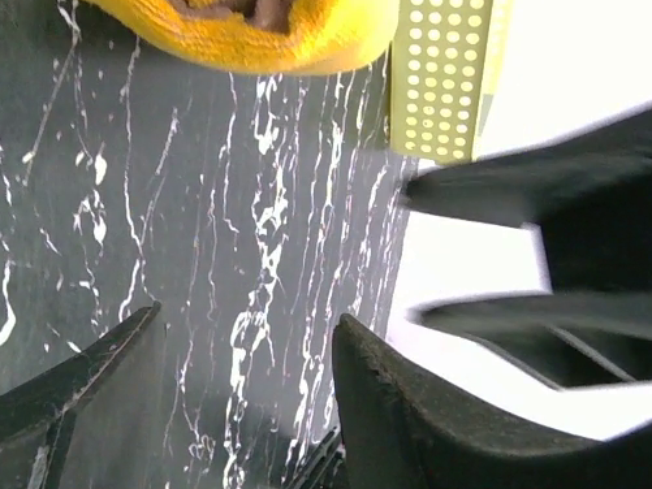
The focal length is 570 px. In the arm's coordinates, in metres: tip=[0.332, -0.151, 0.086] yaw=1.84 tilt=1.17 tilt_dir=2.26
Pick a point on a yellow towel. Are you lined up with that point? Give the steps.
Yellow towel: at (253, 4)
Spot straight below the gripper: (42, 269)
Offset right in the picture ≈ 0.030 m
Offset up in the picture ≈ 0.076 m
Picture right, in the arm's axes = (cos(yaw), sin(yaw)) = (cos(1.84), sin(1.84)) = (-0.266, 0.964)
Picture up, in the arm's axes = (-sin(yaw), cos(yaw)) = (-0.964, -0.266)
Move = offset right × picture right + offset up × picture up = 0.030 × (-0.266, 0.964) + 0.076 × (-0.964, -0.266) = (-0.081, 0.009) m
Target = tip + move = (0.332, -0.151) + (-0.081, 0.009) = (0.251, -0.142) m
Length of the move = √((-0.081)² + 0.009²) = 0.081 m
Lined up (within 0.02 m)? 0.081 ≥ 0.02, so no
